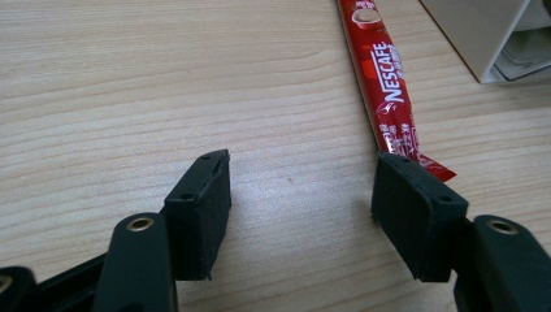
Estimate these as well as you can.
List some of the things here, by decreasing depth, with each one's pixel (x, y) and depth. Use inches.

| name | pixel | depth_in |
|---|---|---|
| white plastic box | [498, 40] | 5.3 |
| red coffee stick packet | [376, 60] | 5.2 |

